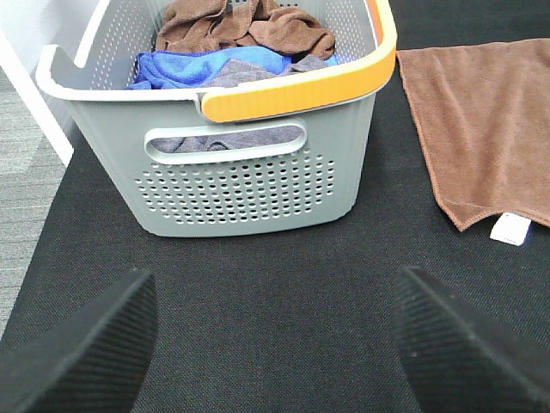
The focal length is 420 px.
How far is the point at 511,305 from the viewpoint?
0.369m

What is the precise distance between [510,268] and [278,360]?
22.7cm

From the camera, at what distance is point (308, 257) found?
414mm

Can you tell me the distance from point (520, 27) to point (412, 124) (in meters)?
0.282

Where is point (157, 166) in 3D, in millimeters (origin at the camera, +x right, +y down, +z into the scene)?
(-93, -17, 343)

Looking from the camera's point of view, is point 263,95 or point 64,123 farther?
point 64,123

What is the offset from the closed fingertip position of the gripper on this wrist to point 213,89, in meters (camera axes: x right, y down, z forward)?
(-0.039, -0.097, 0.159)

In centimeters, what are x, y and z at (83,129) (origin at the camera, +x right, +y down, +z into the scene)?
(-14.2, -4.4, 32.1)

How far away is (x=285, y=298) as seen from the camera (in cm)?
38.8

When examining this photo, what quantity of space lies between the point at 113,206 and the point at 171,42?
23.8cm

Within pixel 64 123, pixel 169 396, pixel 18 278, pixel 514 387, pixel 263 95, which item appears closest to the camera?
pixel 514 387

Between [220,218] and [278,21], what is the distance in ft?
0.946

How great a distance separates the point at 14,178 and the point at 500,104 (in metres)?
1.570

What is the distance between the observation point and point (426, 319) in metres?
0.099

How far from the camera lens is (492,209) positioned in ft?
1.313

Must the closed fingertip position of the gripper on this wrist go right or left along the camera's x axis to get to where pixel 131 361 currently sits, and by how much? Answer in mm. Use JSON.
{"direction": "left", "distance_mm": 33}

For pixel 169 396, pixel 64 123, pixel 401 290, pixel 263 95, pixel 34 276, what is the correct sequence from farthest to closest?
pixel 64 123, pixel 34 276, pixel 169 396, pixel 263 95, pixel 401 290

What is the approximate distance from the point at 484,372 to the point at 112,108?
0.913 ft

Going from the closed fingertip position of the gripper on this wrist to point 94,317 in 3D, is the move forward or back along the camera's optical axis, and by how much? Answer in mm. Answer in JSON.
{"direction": "back", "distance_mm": 32}

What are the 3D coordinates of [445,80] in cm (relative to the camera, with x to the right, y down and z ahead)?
(23.1, -14.4, 57.3)

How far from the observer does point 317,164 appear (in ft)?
1.180

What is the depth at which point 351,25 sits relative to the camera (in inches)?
17.53

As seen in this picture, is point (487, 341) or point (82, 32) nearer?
point (487, 341)

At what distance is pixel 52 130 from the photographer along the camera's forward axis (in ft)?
1.976

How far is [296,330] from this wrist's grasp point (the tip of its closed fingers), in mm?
265

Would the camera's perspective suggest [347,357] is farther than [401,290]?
Yes

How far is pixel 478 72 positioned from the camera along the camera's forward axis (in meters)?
0.580
